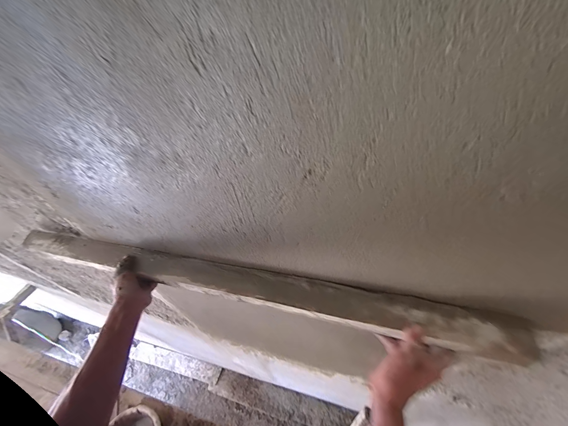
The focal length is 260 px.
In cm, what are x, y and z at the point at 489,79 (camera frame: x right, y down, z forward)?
(12.6, -8.2, 16.1)

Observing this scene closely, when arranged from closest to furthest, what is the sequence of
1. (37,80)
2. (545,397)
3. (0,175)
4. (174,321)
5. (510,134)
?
(510,134), (37,80), (0,175), (545,397), (174,321)

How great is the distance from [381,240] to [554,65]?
21.5 centimetres

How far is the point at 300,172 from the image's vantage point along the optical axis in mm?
267

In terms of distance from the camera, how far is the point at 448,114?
184 millimetres

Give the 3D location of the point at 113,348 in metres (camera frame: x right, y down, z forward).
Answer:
(-0.293, 0.233, 0.449)

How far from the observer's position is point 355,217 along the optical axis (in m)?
0.301

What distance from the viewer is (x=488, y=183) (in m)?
0.219

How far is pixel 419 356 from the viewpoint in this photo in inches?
14.04

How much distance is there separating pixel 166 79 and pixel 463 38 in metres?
0.216

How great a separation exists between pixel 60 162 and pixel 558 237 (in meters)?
0.610

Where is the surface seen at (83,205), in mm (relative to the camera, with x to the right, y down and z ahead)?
(-365, -14, 476)

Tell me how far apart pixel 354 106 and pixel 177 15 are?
5.47 inches

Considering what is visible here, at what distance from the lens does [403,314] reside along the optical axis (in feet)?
1.340

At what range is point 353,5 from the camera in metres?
0.150

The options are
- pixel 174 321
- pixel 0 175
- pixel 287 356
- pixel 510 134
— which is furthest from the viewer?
pixel 174 321

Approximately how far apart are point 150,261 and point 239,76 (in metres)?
0.486

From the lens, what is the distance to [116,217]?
0.492m

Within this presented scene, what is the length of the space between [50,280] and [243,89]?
1747mm

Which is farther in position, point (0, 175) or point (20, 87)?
point (0, 175)

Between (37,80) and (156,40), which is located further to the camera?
(37,80)

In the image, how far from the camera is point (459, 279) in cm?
34.0
